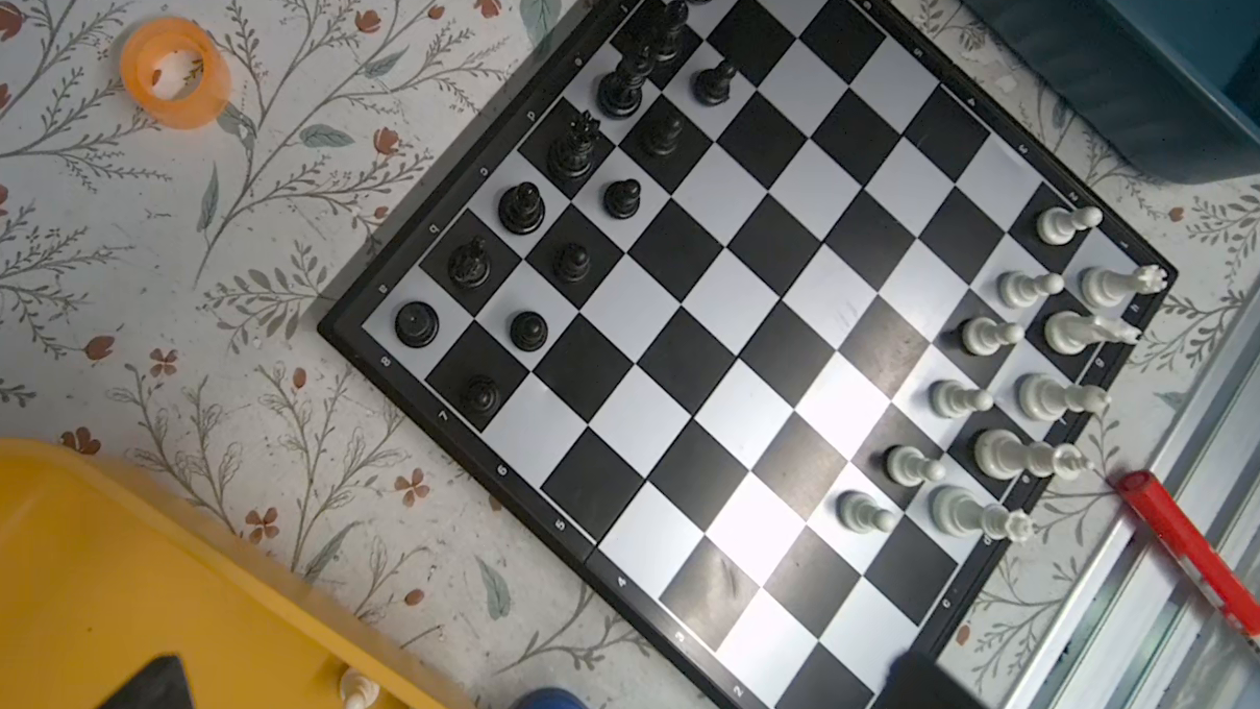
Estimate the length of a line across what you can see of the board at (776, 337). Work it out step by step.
Real size ≈ 27.9 cm
Opposite edges: (568, 562), (994, 104)
Size in the image = sqrt((994 - 568)^2 + (562 - 104)^2) = 625 px
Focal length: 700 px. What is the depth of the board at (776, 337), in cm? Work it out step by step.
Depth = focal length * real size / size in the image = 700 * 27.9 / 625 = 31.2 cm
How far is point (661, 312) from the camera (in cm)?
30.3
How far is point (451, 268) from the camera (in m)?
0.289
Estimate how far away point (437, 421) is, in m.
0.287
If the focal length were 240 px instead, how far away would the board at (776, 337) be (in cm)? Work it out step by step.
Depth = focal length * real size / size in the image = 240 * 27.9 / 625 = 10.7 cm
